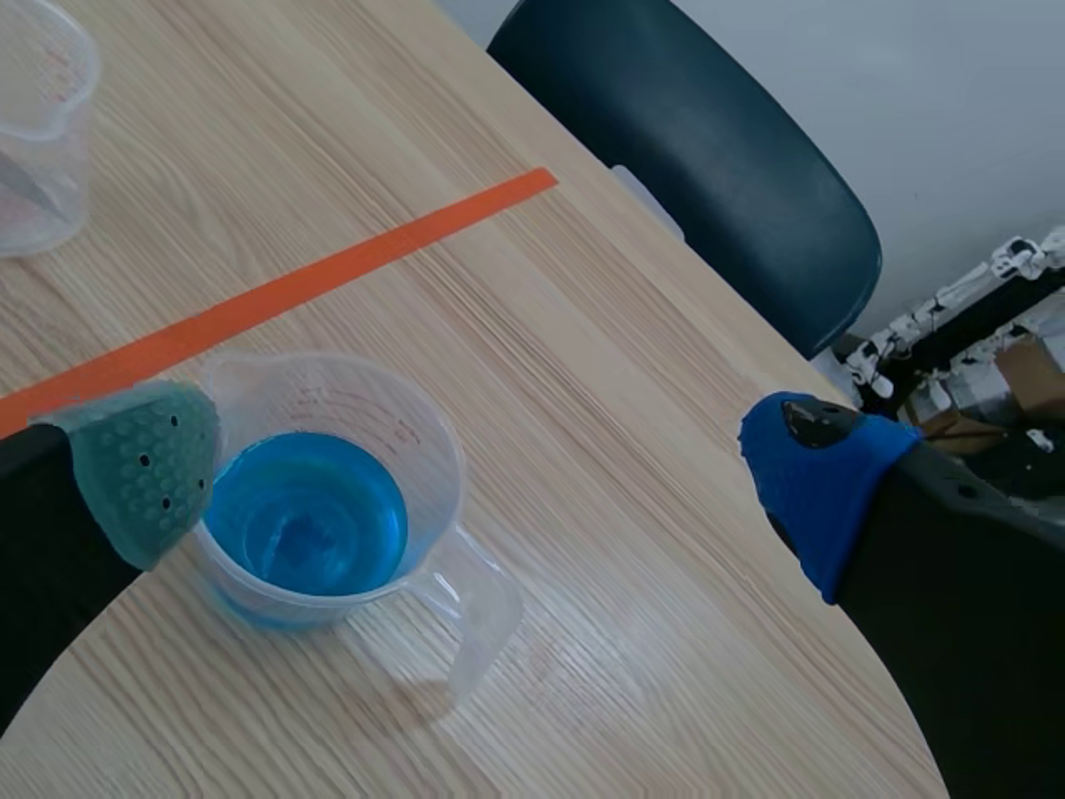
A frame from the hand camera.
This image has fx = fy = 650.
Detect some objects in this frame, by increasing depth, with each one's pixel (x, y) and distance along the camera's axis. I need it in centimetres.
1. clear plastic measuring cup: [360, 401]; 25.6 cm
2. clear plastic measuring cup: [49, 64]; 28.2 cm
3. orange tape strip: [143, 358]; 29.5 cm
4. dark teal chair: [639, 84]; 60.0 cm
5. cardboard box: [1032, 373]; 168.6 cm
6. cardboard box: [954, 433]; 175.2 cm

